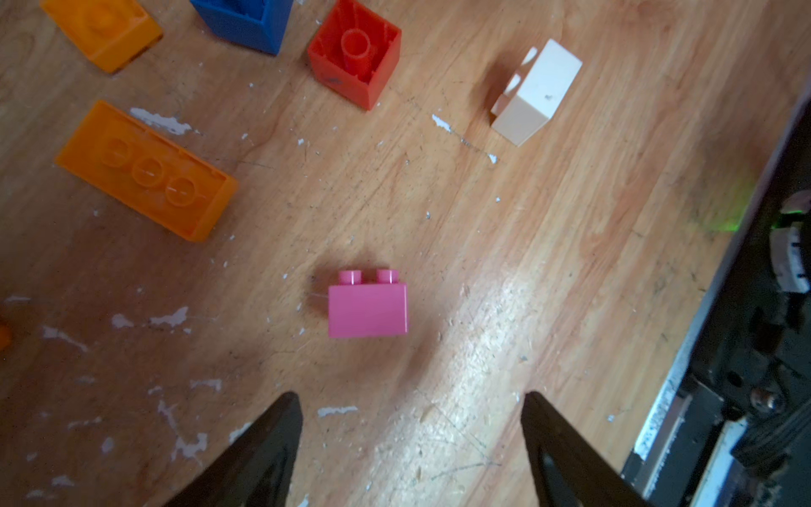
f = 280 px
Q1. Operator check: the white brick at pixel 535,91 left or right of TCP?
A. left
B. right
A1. B. right

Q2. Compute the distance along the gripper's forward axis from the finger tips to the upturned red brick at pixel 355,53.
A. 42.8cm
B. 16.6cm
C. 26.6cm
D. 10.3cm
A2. D. 10.3cm

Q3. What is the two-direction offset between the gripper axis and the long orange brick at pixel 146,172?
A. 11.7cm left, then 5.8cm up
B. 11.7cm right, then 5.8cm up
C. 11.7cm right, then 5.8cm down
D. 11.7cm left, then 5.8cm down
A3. A. 11.7cm left, then 5.8cm up

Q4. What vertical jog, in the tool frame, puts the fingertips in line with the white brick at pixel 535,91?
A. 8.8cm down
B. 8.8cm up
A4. B. 8.8cm up

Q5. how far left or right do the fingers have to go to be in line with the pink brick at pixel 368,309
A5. 1.7cm left

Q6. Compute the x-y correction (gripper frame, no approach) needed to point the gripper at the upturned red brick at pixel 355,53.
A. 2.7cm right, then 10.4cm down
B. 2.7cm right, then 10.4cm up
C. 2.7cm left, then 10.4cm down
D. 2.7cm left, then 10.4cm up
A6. D. 2.7cm left, then 10.4cm up

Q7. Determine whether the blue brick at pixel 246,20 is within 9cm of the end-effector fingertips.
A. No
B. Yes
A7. A. No

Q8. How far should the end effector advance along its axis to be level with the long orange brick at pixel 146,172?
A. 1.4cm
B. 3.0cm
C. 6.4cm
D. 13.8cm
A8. C. 6.4cm

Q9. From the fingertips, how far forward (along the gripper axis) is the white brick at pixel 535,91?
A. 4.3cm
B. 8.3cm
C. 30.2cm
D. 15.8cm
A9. B. 8.3cm

